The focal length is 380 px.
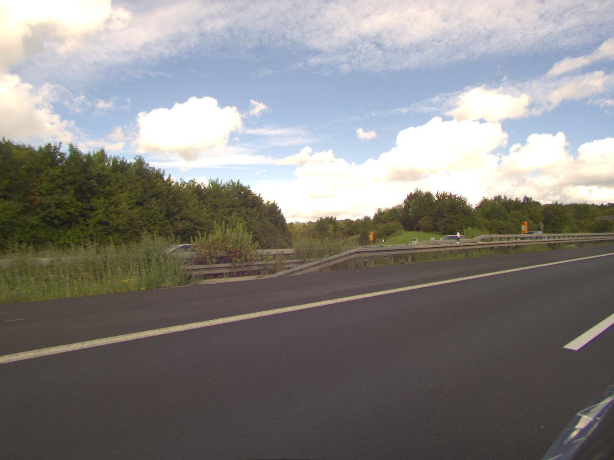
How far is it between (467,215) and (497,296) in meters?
68.2

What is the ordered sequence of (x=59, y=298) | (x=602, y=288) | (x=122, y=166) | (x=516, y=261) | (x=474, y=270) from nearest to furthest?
(x=59, y=298)
(x=602, y=288)
(x=474, y=270)
(x=516, y=261)
(x=122, y=166)

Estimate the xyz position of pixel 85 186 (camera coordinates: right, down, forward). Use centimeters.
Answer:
(-2374, -450, 3919)

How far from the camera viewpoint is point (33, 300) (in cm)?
697

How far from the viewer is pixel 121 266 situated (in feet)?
32.7

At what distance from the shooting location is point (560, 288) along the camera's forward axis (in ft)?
31.7

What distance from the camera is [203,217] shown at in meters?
50.4

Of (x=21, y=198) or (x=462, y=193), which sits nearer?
(x=21, y=198)

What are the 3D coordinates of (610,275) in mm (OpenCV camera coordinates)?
(9572, 1375, 12725)

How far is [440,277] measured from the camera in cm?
1151

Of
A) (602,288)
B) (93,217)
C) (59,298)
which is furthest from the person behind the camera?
(93,217)

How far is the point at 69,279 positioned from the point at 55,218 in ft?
112

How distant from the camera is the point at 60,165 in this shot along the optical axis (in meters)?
38.9

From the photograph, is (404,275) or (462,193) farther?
(462,193)

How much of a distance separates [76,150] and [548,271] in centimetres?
4294

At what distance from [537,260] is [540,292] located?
33.3ft

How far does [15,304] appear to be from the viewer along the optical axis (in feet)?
22.0

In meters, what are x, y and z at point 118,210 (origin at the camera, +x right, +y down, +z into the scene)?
(-21.18, -2.13, 41.42)

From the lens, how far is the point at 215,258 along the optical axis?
1248 cm

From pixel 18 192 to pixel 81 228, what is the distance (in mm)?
6446

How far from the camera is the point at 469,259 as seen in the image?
1769 centimetres

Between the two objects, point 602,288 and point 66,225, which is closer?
point 602,288

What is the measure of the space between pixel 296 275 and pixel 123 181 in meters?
39.1
